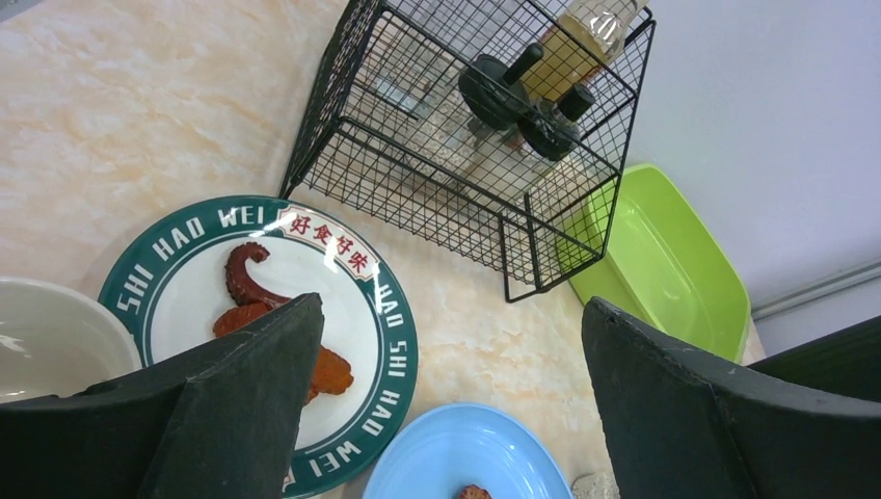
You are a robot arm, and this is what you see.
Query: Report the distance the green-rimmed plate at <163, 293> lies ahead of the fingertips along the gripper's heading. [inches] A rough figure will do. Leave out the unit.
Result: 3
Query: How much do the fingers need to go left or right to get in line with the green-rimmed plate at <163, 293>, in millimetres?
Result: left by 169
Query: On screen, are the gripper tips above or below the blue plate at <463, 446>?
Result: above
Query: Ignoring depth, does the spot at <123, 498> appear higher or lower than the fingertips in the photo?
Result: lower
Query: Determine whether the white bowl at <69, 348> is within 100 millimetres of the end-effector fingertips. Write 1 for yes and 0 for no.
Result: 0
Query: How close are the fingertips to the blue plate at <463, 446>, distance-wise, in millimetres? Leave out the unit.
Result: 229
